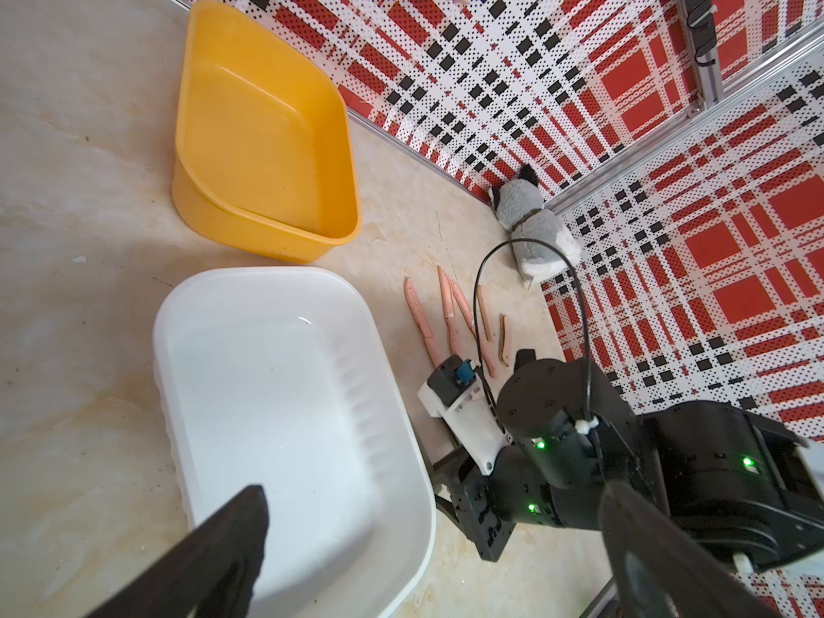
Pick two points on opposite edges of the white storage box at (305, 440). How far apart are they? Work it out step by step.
Physical size: about 16.7 cm
Opposite edges: (177, 472), (407, 416)
Apparent size = sqrt((407 - 177)^2 + (472 - 416)^2) = 237 px
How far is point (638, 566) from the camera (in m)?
0.08
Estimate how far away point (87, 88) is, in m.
0.28
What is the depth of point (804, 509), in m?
0.18
